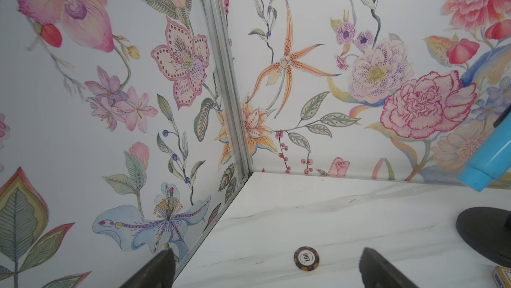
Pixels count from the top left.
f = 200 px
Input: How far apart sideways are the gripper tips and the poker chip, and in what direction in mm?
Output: right by 63
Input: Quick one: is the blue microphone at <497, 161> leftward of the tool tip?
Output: no
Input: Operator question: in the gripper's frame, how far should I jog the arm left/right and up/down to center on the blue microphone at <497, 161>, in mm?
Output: right by 259, then down by 21
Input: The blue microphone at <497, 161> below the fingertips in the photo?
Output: no
